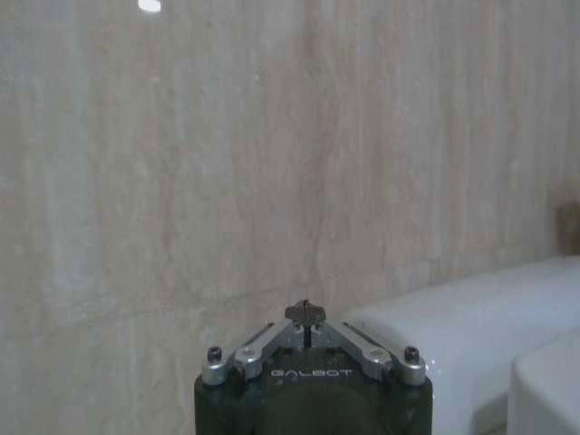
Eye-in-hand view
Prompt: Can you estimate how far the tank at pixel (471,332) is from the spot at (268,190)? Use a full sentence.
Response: The estimated distance from the tank at pixel (471,332) to the spot at (268,190) is 22.9 centimetres.

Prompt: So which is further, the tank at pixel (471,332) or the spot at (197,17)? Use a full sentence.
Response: Given the tank at pixel (471,332) and the spot at (197,17), the farther one from the lens is the spot at (197,17).

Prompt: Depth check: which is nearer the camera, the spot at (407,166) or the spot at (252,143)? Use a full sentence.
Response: Checking the spot at (407,166) against the spot at (252,143), the one with less depth is the spot at (252,143).

